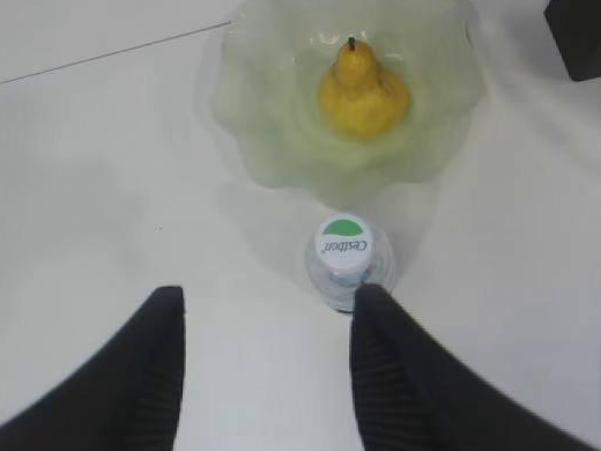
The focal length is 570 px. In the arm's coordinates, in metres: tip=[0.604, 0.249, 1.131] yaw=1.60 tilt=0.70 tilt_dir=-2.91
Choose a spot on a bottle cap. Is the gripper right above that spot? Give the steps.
Bottle cap: pixel (344, 243)
Spot straight below the gripper: (335, 354)
Error right in the picture ≈ 0.015 m
Error up in the picture ≈ 0.053 m
Picture right, in the arm's axes = (cos(yaw), sin(yaw)) = (cos(1.60), sin(1.60)) = (-0.029, 1.000)
Picture up, in the arm's axes = (-sin(yaw), cos(yaw)) = (-1.000, -0.029)
Move = error right × picture right + error up × picture up = 0.015 × (-0.029, 1.000) + 0.053 × (-1.000, -0.029) = (-0.053, 0.013) m
Target = tip + move = (0.604, 0.249) + (-0.053, 0.013) = (0.551, 0.262) m
Length of the move = √((-0.053)² + 0.013²) = 0.055 m
Lined up (within 0.02 m)? 0.055 ≥ 0.02, so no
